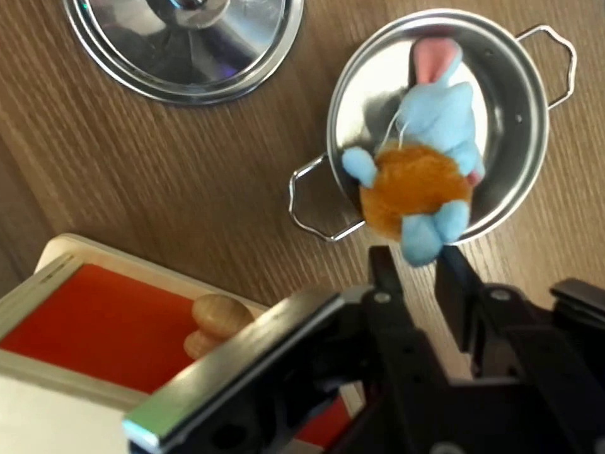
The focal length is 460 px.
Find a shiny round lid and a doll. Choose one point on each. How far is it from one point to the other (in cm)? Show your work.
Shiny round lid: pixel (192, 47), depth ≈ 20.2 cm
Doll: pixel (419, 183), depth ≈ 18.1 cm
Offset in the image plane ≈ 11.4 cm
Depth offset = 20.2 − 18.1 = 2.1 cm
Distance = √(offset in the image plane² + depth offset²) = √(11.4² + 2.1²) = 11.6 cm
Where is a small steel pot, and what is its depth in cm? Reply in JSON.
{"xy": [517, 125], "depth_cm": 21.8}
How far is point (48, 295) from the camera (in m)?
0.157
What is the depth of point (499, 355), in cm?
10.5
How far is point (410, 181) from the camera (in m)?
0.181
